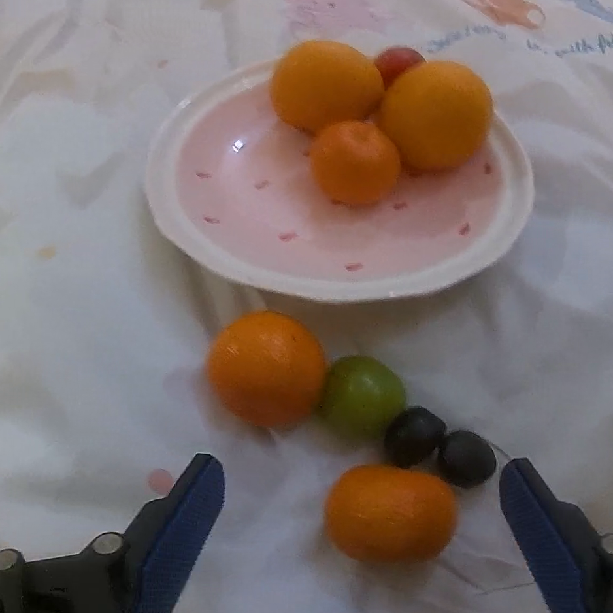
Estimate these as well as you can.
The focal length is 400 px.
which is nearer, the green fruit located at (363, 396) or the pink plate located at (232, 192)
The green fruit.

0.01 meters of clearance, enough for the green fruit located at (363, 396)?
No.

